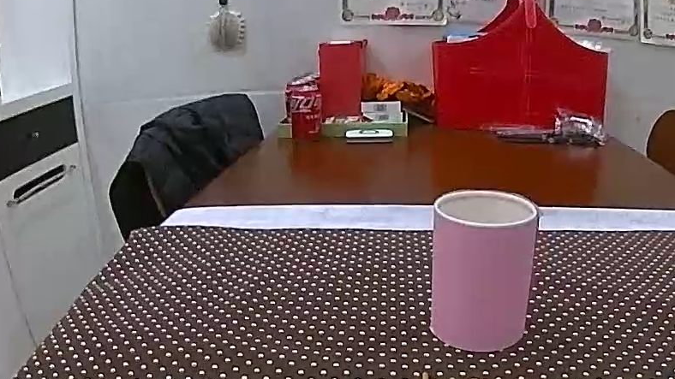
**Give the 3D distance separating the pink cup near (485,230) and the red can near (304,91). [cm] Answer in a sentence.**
I'd say 78.7cm.

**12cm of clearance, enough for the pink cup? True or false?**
True

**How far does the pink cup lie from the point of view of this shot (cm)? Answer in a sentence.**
The depth is 36.8cm.

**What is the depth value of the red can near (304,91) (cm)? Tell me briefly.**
Roughly 104.2cm.

